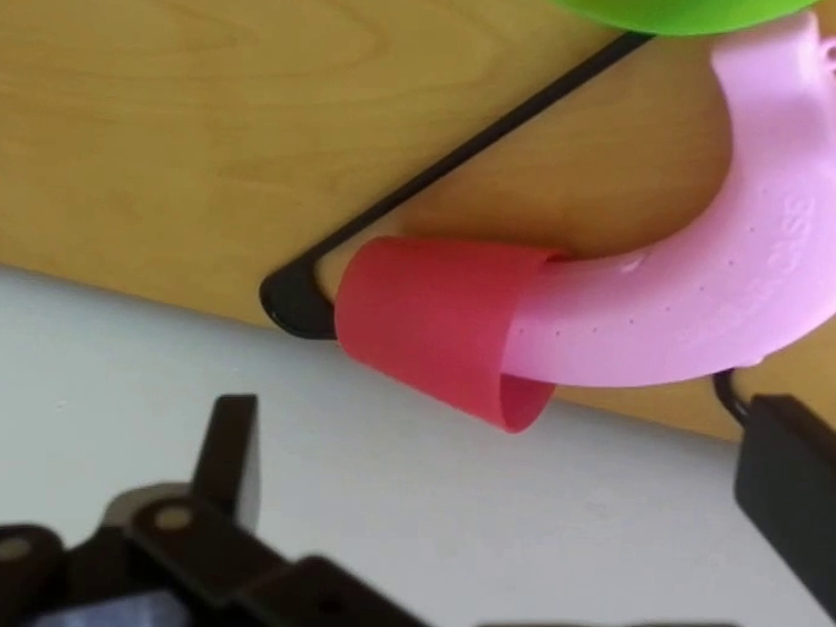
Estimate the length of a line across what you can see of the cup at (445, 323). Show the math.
Real size: about 6.6 cm
Opposite edges: (442, 401), (449, 239)
Apparent size = sqrt((449 - 442)^2 + (401 - 239)^2) = 162 px
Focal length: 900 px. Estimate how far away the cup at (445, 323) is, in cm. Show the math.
Distance = focal length * real size / apparent size = 900 * 6.6 / 162 = 36.7 cm
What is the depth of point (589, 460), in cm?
42.7
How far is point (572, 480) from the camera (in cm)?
42.1
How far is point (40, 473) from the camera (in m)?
0.47
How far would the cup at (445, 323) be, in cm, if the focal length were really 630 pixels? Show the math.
Distance = focal length * real size / apparent size = 630 * 6.6 / 162 = 25.7 cm
